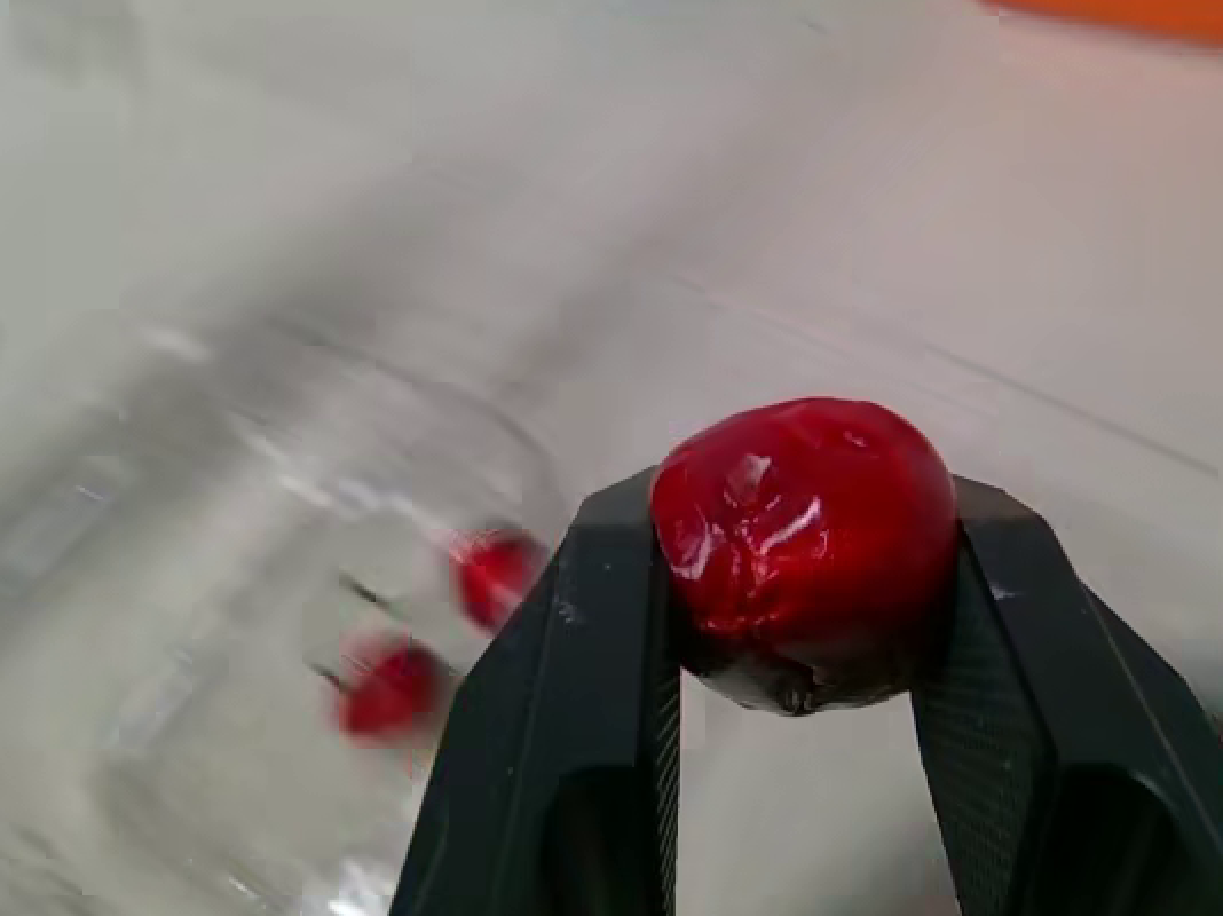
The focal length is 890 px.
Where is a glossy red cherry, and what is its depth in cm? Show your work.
Location: (392, 688)
Edge pixels: (337, 713), (439, 662)
Size in pixels = √((439 − 337)² + (713 − 662)²) = 114 px
Real size ≈ 3.4 cm
Distance from the camera = focal length × real size ÷ size in pixels = 890 × 3.4 ÷ 114 = 26.5 cm
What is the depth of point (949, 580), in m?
0.074
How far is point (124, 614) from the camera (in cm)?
29.5
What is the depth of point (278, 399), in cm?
33.8
